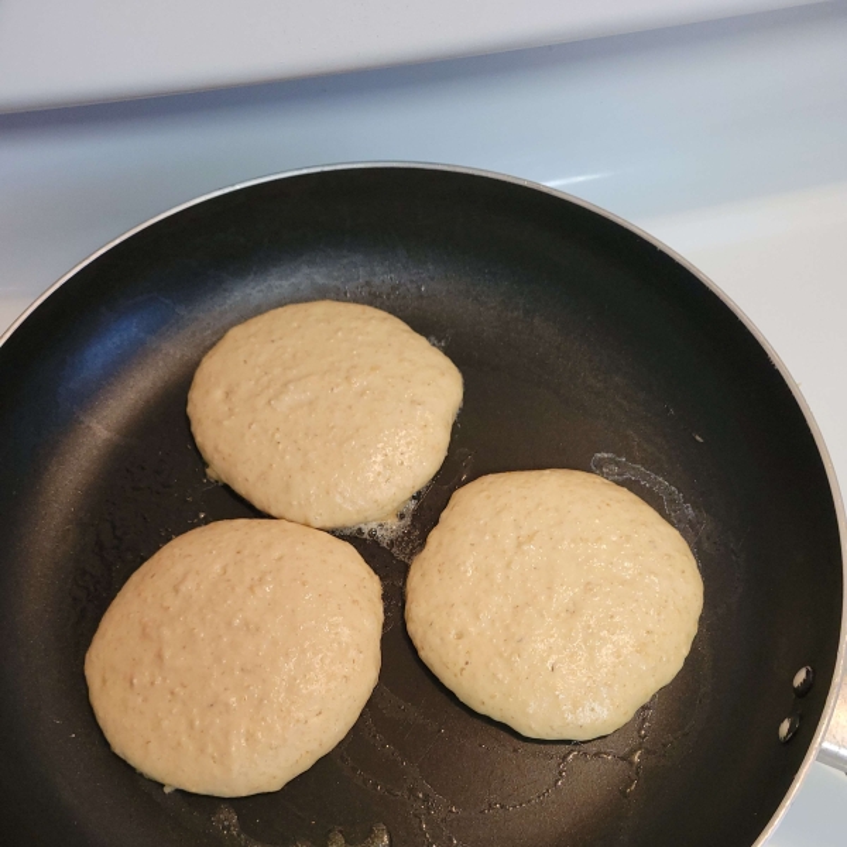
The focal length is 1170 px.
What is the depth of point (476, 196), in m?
0.454
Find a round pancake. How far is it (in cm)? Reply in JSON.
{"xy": [237, 655], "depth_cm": 39.7}
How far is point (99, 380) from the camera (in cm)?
45.0
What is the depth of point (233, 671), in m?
0.395
